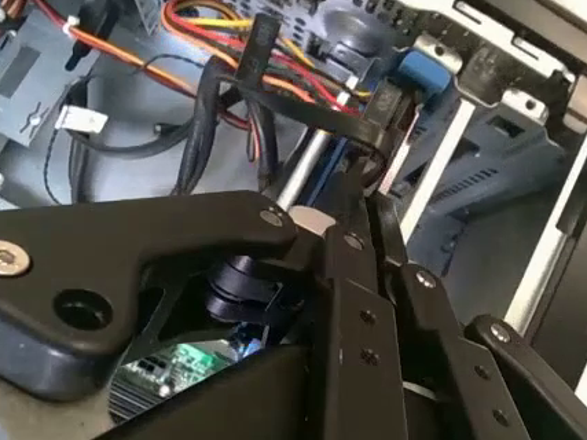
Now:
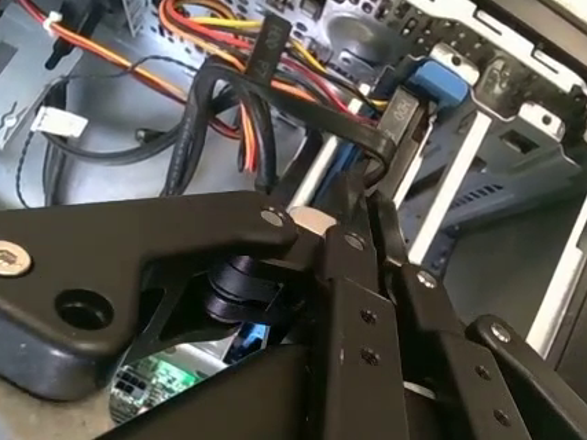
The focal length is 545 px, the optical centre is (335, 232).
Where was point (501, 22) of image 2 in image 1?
[480, 12]
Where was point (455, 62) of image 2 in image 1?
[438, 52]
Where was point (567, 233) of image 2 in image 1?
[547, 214]
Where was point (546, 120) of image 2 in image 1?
[529, 105]
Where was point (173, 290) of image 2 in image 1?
on the gripper
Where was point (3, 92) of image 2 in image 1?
[28, 94]
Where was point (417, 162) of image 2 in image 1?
[404, 150]
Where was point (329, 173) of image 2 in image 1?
[318, 162]
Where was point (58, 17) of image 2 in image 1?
[76, 21]
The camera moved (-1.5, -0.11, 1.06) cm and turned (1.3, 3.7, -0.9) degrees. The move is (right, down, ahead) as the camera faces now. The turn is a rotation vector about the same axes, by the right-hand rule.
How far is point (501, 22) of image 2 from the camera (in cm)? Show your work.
Match in image 1: (480, 12)
Lens distortion: small
Without the rotation = (480, 12) rotated by (-1.3, -3.7, 0.9) degrees = (445, 31)
Shift in x = 445 - 501 = -56 px
Pixels from centre = 445 - 335 = 110 px
Depth = (focal length × move right - pixels from centre × move ahead) / shift = (545 × (-1.5) - 110 × 1.06) / (-56) = (-817.5 - 116.6) / (-56) = -934.1 / (-56) = 16.7 cm
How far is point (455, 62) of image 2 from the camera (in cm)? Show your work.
Match in image 1: (438, 52)
Lens distortion: small
Without the rotation = (438, 52) rotated by (-1.3, -3.7, 0.9) degrees = (404, 69)
Shift in x = 404 - 455 = -51 px
Pixels from centre = 404 - 335 = 69 px
Depth = (focal length × move right - pixels from centre × move ahead) / shift = (545 × (-1.5) - 69 × 1.06) / (-51) = (-817.5 - 73.14) / (-51) = -890.64 / (-51) = 17.5 cm
